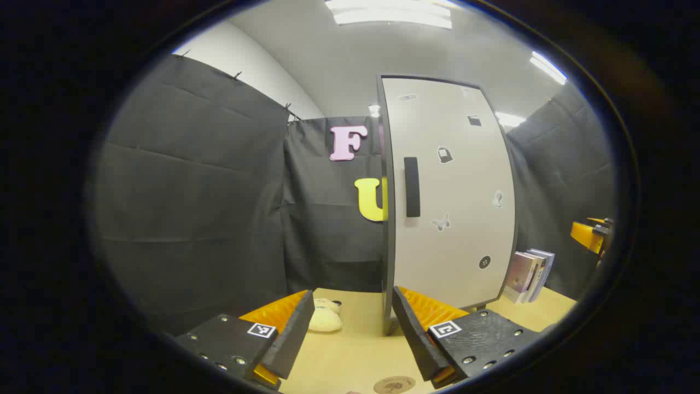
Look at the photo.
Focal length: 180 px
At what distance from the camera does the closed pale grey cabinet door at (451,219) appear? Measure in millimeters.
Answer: About 375 mm
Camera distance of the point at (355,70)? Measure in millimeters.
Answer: About 2059 mm
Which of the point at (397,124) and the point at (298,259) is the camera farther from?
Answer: The point at (298,259)
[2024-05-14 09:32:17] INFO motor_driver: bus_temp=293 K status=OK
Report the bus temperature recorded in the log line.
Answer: 293 K
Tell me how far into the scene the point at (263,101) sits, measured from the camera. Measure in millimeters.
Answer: About 1052 mm
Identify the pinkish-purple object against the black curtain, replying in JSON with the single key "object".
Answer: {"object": "letter F"}
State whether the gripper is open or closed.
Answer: The gripper is open.
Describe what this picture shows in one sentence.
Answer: A fisheye view shows a two-jawed gripper over a light wooden surface, facing a pale cabinet with a dark handle and stickers, with books to its right and colourful letters against black curtains behind it.
